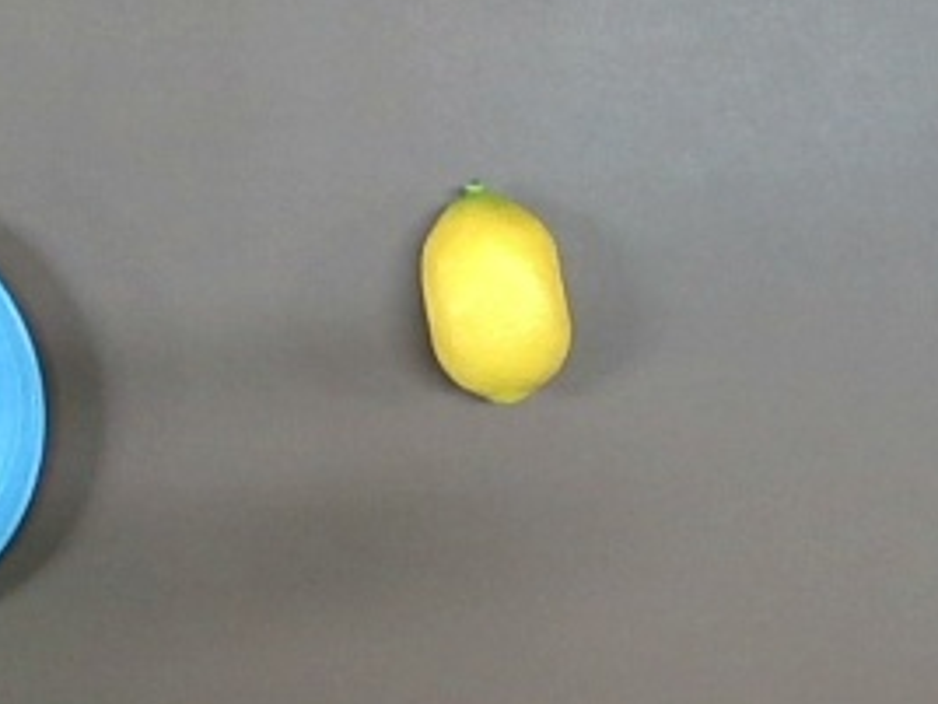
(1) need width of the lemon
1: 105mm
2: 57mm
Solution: 2
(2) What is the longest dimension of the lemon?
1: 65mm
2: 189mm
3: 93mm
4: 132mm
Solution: 3
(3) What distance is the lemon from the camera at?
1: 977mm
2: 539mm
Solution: 2
